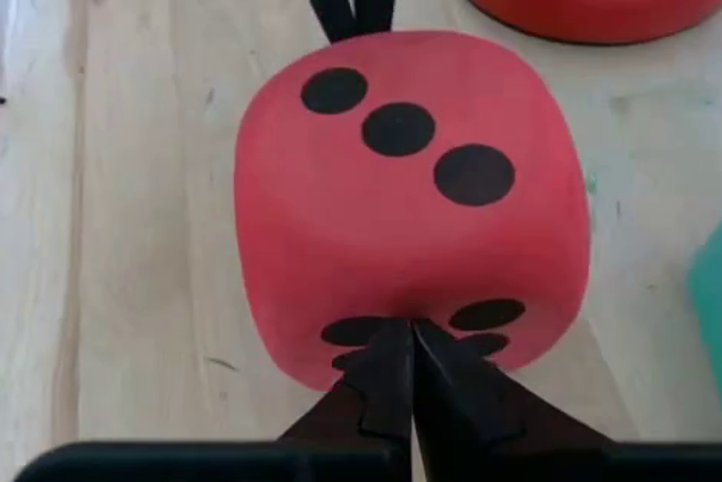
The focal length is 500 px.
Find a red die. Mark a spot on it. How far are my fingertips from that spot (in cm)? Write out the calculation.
Where the fingertips would meet: pixel (412, 338), depth ≈ 10.9 cm
Red die: pixel (409, 182), depth ≈ 10.1 cm
Ahead = object depth - fingertip depth = 10.1 - 10.9 = -0.8 cm
Right of the fingertips ≈ -0.1 cm
Down from the fingertips ≈ -3.3 cm
Total distance = sqrt(ahead^2 + right^2 + down^2) = sqrt((-0.8)^2 + (-0.1)^2 + (-3.3)^2) = 3.4 cm
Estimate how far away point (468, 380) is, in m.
0.07
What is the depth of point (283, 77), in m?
0.12
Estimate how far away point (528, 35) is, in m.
0.23
